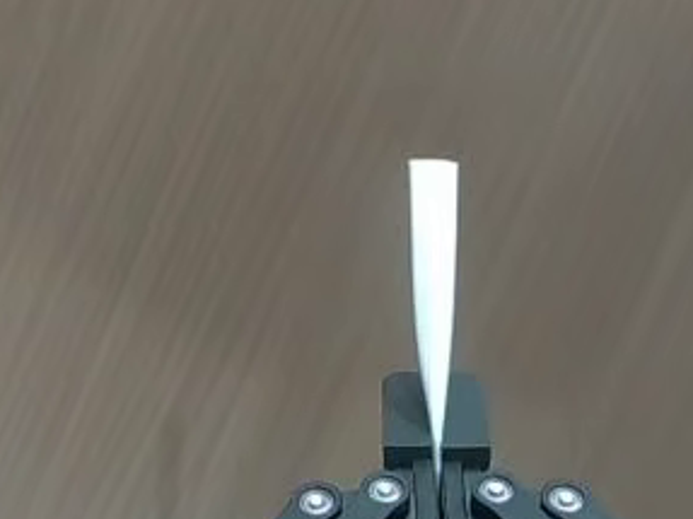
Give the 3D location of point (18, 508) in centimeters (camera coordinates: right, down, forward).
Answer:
(-10.0, 7.5, 30.0)

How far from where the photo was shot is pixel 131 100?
26.9 cm

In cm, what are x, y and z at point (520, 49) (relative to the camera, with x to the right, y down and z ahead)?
(6.6, -8.0, 35.5)

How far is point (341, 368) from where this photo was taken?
1.186 ft

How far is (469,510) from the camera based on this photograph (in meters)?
0.131

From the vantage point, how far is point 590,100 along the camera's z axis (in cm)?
39.1

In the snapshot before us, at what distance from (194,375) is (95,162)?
0.085m

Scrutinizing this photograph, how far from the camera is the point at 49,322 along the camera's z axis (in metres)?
0.281

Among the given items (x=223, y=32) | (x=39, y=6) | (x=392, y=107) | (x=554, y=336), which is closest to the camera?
(x=39, y=6)

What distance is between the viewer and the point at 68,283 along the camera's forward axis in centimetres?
28.0

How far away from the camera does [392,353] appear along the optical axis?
37.5 cm

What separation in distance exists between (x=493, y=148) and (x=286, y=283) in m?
0.100

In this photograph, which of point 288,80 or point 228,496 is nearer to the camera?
point 288,80

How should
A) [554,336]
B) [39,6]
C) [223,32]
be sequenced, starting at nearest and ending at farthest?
[39,6] → [223,32] → [554,336]

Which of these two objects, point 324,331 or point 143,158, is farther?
point 324,331

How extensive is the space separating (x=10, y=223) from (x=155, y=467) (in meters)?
0.105

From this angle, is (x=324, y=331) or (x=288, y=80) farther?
(x=324, y=331)

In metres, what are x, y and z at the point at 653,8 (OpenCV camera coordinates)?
(0.130, -0.107, 0.392)

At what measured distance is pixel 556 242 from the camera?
0.414 metres

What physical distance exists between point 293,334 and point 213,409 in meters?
0.037

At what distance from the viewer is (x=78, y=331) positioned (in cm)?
28.8

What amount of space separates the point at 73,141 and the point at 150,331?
2.71 inches

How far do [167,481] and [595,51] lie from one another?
0.764 feet
